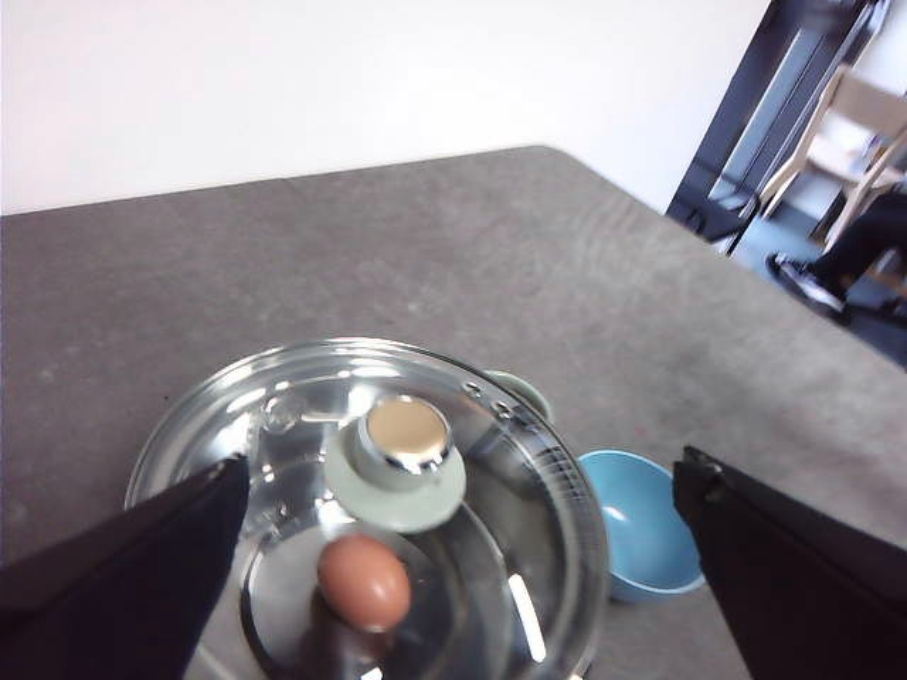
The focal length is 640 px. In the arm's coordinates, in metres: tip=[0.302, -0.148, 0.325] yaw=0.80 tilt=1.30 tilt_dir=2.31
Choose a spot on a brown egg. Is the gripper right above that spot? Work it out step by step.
Brown egg: at (363, 581)
Where the gripper would land: below the picture
Gap right in the picture ≈ -0.005 m
Gap up in the picture ≈ 0.117 m
Picture right, in the arm's axes = (cos(yaw), sin(yaw)) = (cos(0.80), sin(0.80)) = (0.697, 0.717)
Picture up, in the arm's axes = (-sin(yaw), cos(yaw)) = (-0.717, 0.697)
Move = gap right · picture right + gap up · picture up = -0.005 · (0.697, 0.717) + 0.117 · (-0.717, 0.697) = (-0.087, 0.078) m
Goal = tip + move = (0.302, -0.148) + (-0.087, 0.078) = (0.215, -0.070) m
Length of the move = √((-0.087)² + 0.078²) = 0.117 m
Lined up (within 0.02 m)? 0.117 ≥ 0.02, so no
